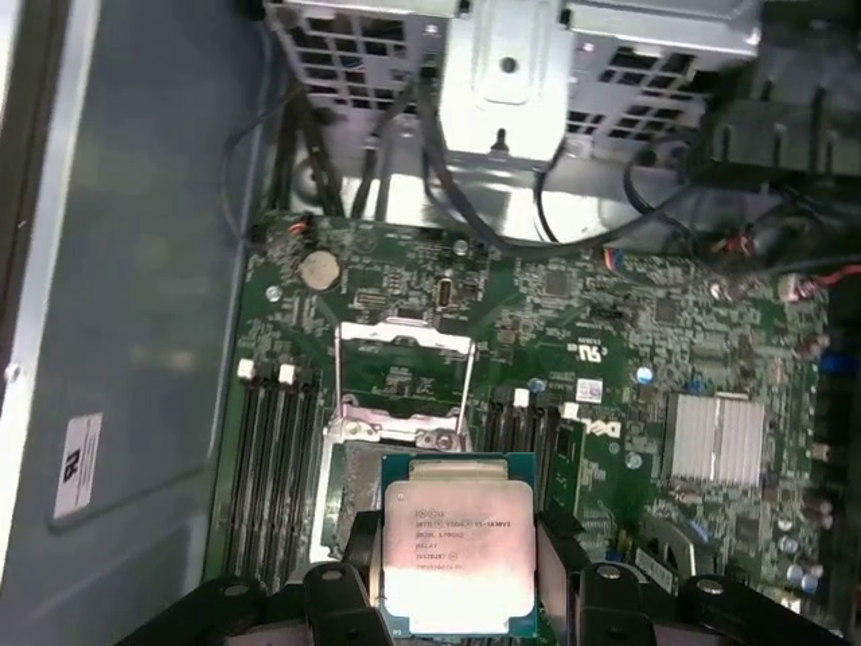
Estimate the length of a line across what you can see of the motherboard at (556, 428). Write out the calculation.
True size ≈ 30.4 cm
Endpoints: (228, 395), (815, 455)
Size in the image = sqrt((815 - 228)^2 + (455 - 395)^2) = 590 px
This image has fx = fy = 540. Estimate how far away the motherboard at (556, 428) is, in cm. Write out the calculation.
Depth = focal length * true size / size in the image = 540 * 30.4 / 590 = 27.8 cm
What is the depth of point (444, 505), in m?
0.154
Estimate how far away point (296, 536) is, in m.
0.270
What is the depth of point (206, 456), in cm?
26.4
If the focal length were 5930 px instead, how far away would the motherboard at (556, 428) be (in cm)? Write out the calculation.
Depth = focal length * true size / size in the image = 5930 * 30.4 / 590 = 305.5 cm
